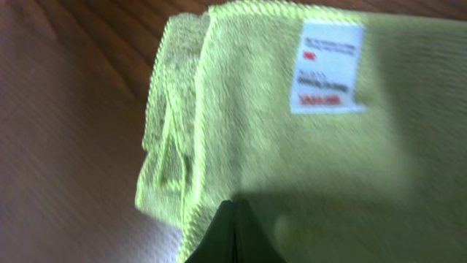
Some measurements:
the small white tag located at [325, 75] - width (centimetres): 3.0
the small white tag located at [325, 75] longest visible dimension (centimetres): 4.7
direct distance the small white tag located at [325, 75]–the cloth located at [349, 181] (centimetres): 5.3
